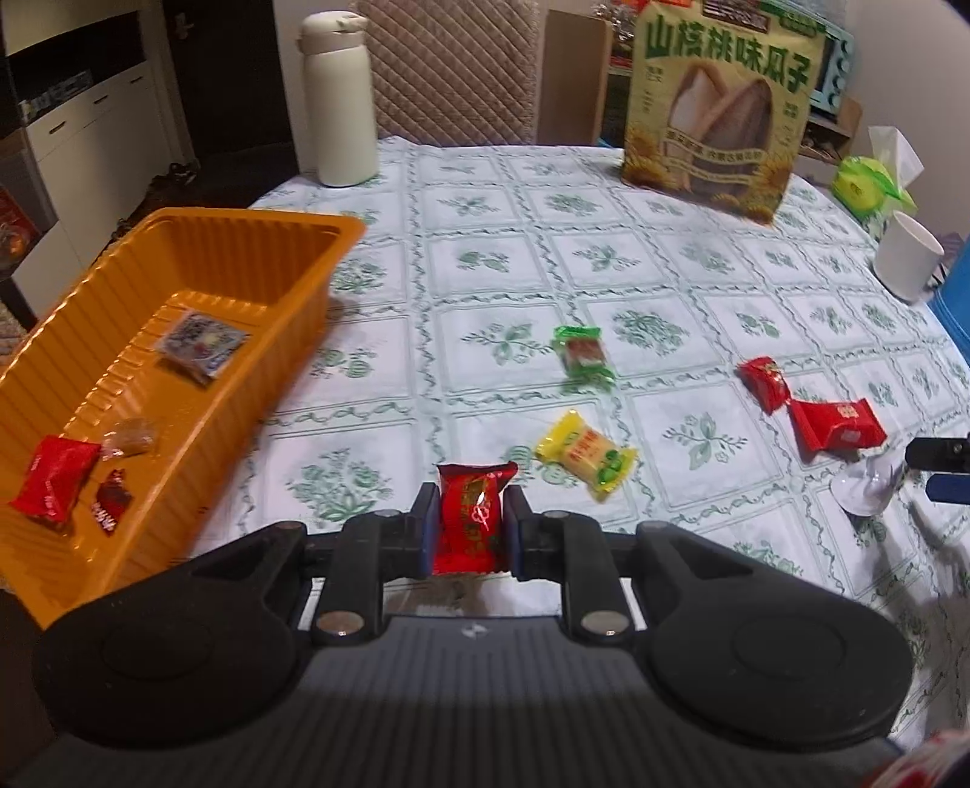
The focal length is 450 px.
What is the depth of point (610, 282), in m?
0.321
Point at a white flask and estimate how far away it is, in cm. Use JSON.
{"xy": [338, 88], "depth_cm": 34.3}
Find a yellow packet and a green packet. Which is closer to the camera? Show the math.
Yellow packet: pixel (570, 444), depth: about 21.8 cm
Green packet: pixel (577, 346), depth: about 25.9 cm
Compare the depths: 21.8 < 25.9
Closer to the camera: yellow packet
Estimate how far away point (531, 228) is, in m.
0.365
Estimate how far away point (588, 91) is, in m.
0.813
